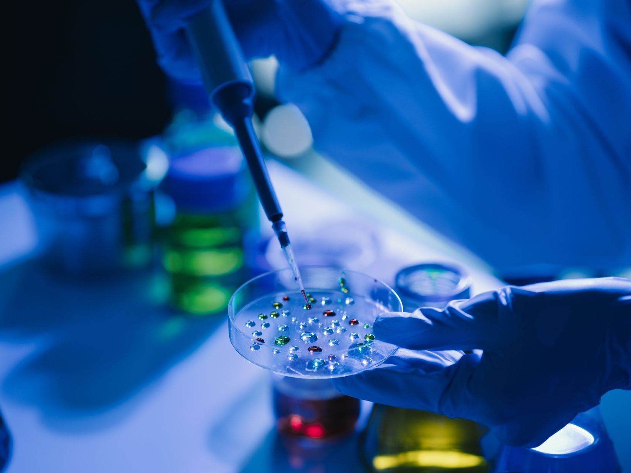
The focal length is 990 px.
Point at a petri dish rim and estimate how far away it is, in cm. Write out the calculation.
Pixel: (269, 347)
Endpoints: (228, 322), (402, 310)
Size in pixels = √((402 − 228)² + (322 − 310)²) = 174 px
Real size ≈ 8.5 cm
Depth = focal length × real size ÷ size in pixels = 990 × 8.5 ÷ 174 = 48.4 cm
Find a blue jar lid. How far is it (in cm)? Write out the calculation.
Pixel: (208, 180)
Endpoints: (165, 188), (246, 172)
Size in pixels = √((246 − 165)² + (188 − 172)²) = 83 px
Real size ≈ 5.4 cm
Depth = focal length × real size ÷ size in pixels = 990 × 5.4 ÷ 83 = 64.4 cm
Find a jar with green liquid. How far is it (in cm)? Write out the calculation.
Pixel: (207, 228)
Endpoints: (200, 314), (215, 147)
Size in pixels = √((215 − 200)² + (314 − 147)²) = 168 px
Real size ≈ 11.3 cm
Depth = focal length × real size ÷ size in pixels = 990 × 11.3 ÷ 168 = 66.6 cm
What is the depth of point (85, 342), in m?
0.64
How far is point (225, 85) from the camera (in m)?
0.54
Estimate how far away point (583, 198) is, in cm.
65.6
